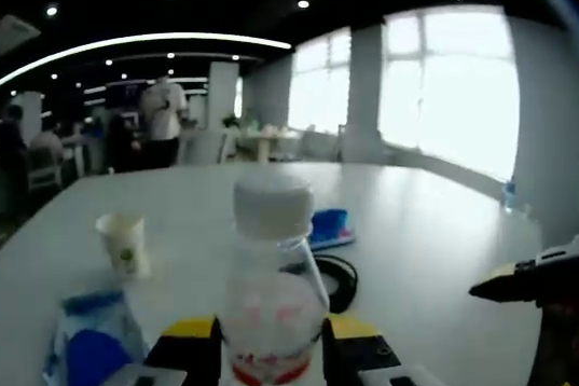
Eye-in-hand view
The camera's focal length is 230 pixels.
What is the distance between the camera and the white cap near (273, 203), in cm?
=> roughly 8.2 cm
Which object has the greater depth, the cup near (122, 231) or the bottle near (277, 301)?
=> the cup
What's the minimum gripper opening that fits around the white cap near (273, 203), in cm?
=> roughly 3.0 cm
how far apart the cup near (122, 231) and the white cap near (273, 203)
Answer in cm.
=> roughly 23.4 cm
